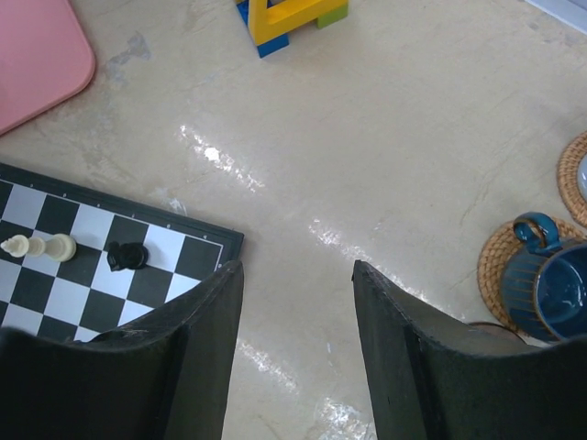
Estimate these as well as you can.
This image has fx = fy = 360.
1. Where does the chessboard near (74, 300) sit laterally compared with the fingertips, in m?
0.205 m left to line up with the chessboard near (74, 300).
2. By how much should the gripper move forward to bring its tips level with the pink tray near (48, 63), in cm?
Roughly 28.0 cm.
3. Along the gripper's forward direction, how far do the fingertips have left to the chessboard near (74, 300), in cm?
7.4 cm forward.
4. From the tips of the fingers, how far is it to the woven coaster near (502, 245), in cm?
24.8 cm, roughly.
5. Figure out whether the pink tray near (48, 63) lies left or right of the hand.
Should be left.
